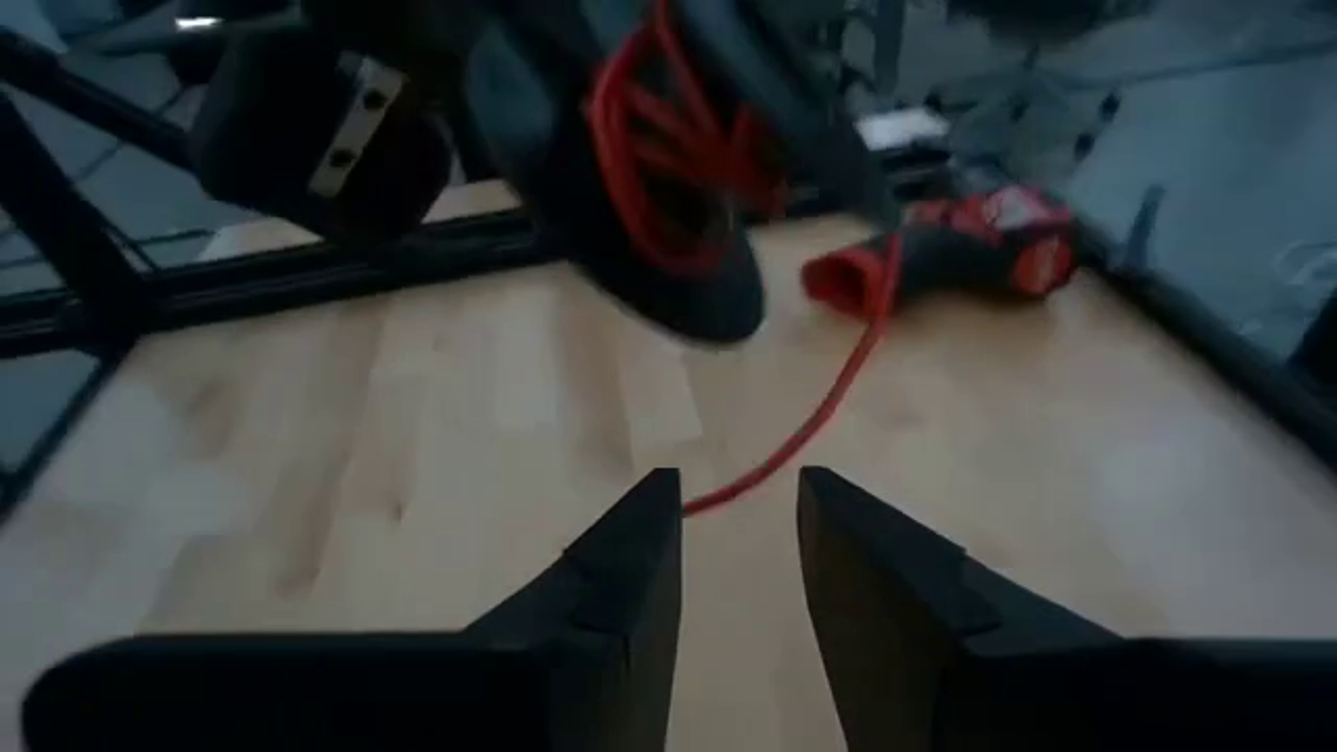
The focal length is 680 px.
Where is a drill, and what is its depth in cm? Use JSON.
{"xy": [987, 241], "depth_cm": 44.1}
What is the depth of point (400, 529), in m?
0.37
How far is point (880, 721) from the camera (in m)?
0.07
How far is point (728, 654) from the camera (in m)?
0.30
